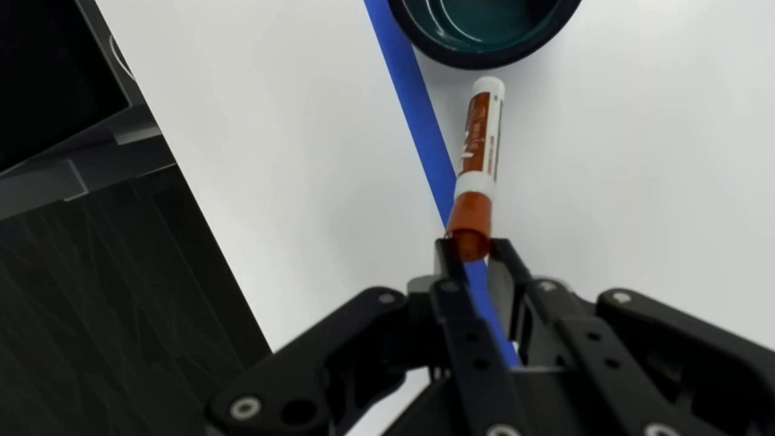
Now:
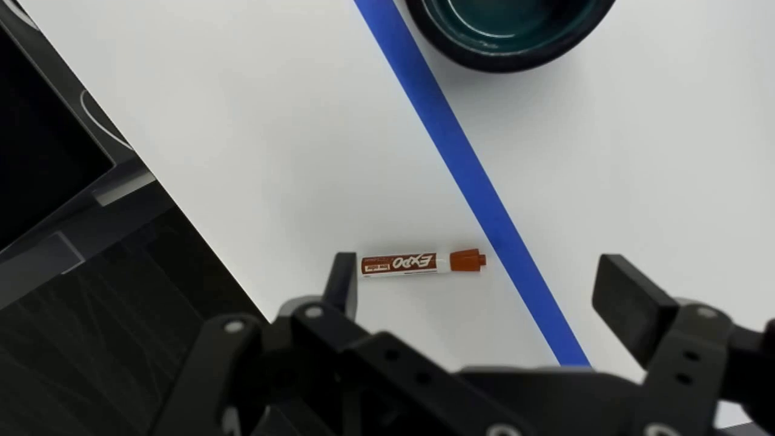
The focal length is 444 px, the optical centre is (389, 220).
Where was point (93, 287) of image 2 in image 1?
[97, 224]
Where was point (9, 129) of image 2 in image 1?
[38, 52]
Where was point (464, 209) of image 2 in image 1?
[428, 196]
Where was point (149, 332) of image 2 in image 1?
[142, 277]
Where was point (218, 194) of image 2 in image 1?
[208, 141]
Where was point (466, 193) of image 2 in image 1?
[432, 181]
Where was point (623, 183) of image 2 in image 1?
[578, 198]
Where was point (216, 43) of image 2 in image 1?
[227, 0]
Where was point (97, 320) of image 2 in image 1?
[95, 256]
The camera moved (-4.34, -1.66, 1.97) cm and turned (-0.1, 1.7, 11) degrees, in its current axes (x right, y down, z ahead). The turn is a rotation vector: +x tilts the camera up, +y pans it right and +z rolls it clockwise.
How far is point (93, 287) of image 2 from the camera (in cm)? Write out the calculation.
Same point in image 1: (97, 224)
Lens distortion: small
Without the rotation = (97, 224) rotated by (0.1, -1.7, -11) degrees = (84, 281)
Shift in x = 84 - 93 = -9 px, too small to triangulate
Estimated depth: about 144.9 cm
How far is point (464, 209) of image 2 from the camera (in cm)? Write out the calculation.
Same point in image 1: (428, 196)
Lens distortion: small
Without the rotation = (428, 196) rotated by (0.1, -1.7, -11) degrees = (409, 190)
Shift in x = 409 - 464 = -55 px
Pixels from centre = 409 - 389 = 20 px
Depth = (focal length * move right - pixels from centre * move ahead) / shift = (444 * (-4.34) - 20 * 1.97) / (-55) = (-1926.96 - 39.4) / (-55) = -1966.36 / (-55) = 35.8 cm
